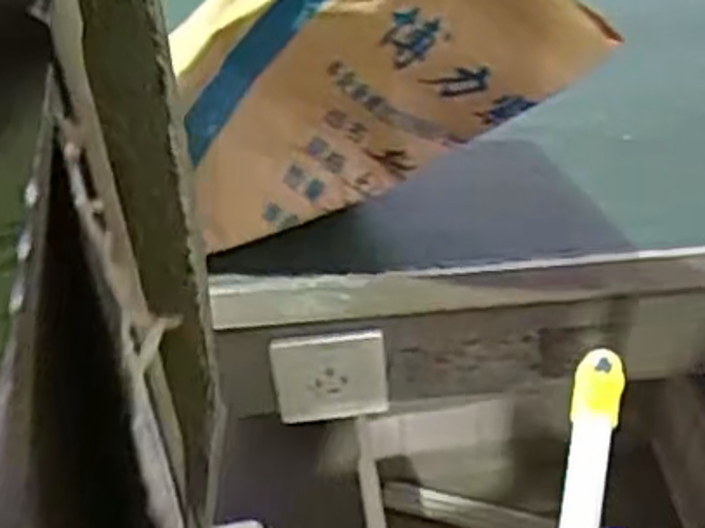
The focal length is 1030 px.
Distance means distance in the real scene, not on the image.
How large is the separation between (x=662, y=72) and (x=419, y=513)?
3.187ft

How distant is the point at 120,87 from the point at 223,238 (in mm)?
669

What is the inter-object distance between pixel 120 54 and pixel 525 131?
84.1 centimetres

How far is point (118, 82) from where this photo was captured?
0.211 metres

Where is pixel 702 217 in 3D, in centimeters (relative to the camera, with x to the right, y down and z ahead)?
(38.6, -5.1, 110.4)

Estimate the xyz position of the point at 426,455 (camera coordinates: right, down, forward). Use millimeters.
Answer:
(128, 332, 1769)

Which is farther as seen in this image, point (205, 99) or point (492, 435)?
point (492, 435)

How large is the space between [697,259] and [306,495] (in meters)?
1.016

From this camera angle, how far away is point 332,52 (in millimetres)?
810

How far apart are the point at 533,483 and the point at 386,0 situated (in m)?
1.229

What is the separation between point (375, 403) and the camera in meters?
0.854

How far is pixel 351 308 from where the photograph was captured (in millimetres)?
813

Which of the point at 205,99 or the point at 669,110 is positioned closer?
the point at 205,99

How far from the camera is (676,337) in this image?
840mm

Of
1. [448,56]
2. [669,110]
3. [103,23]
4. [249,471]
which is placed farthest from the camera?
[249,471]

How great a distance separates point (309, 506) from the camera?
67.79 inches

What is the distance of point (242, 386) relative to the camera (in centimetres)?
84.6

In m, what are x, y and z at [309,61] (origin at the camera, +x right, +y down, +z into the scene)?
(-0.033, -0.158, 0.813)

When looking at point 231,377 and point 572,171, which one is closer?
point 231,377

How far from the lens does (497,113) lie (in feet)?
2.815

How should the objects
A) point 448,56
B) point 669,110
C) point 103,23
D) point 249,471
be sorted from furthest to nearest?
point 249,471 > point 669,110 > point 448,56 > point 103,23

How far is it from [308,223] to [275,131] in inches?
3.59

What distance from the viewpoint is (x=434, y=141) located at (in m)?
0.888
